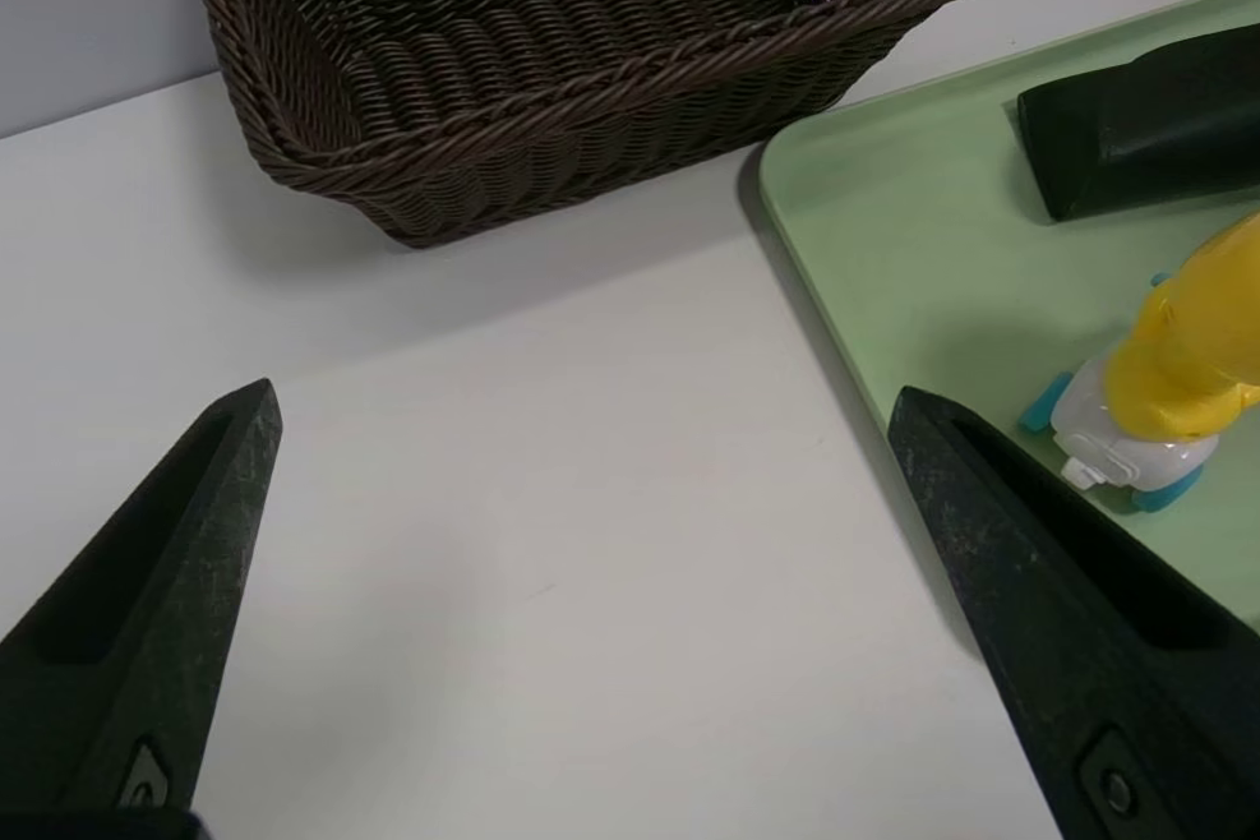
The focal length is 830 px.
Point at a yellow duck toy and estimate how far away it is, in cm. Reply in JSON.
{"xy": [1232, 340], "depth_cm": 23.3}
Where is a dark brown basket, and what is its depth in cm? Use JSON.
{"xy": [682, 52], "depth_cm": 29.6}
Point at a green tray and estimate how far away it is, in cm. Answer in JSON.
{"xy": [970, 292], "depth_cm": 35.3}
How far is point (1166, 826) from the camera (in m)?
0.071
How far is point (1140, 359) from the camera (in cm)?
27.7
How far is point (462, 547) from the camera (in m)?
0.338
